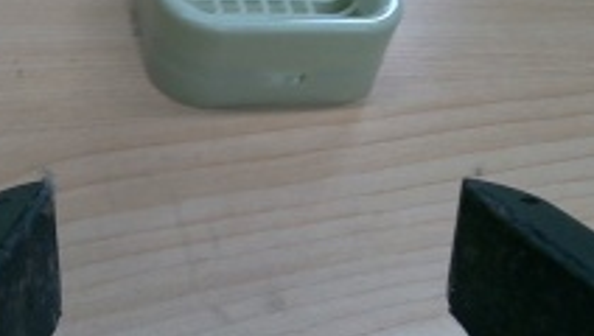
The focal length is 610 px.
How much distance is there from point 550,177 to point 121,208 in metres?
0.149

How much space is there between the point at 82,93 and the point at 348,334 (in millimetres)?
112

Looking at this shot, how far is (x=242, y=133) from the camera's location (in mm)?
202

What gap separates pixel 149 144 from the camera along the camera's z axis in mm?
188

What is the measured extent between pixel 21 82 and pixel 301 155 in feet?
0.314

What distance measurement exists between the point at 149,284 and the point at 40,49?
9.7 centimetres

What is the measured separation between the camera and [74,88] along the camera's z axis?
0.194 m

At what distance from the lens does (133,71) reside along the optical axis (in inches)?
8.10

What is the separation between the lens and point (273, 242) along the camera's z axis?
179mm

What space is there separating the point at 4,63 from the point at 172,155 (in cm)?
6.7

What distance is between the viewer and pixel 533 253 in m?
0.086

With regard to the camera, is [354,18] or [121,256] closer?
[121,256]

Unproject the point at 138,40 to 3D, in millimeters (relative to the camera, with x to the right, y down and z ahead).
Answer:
(-58, -46, 215)

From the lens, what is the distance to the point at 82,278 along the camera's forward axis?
0.154 meters

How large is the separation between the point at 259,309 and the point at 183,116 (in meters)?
0.071

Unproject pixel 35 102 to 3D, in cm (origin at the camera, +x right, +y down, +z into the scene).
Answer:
(-8.5, -2.2, 18.6)

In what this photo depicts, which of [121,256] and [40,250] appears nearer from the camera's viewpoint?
[40,250]

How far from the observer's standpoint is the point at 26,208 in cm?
8.2

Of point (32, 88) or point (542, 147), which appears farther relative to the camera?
point (542, 147)

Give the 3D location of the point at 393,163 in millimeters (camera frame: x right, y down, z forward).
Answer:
(31, -1, 213)

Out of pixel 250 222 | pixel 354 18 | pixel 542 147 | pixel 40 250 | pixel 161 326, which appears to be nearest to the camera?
pixel 40 250

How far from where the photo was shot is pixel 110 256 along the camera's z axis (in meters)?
0.161

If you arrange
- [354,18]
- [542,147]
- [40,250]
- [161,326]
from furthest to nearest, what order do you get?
[542,147] > [354,18] > [161,326] > [40,250]
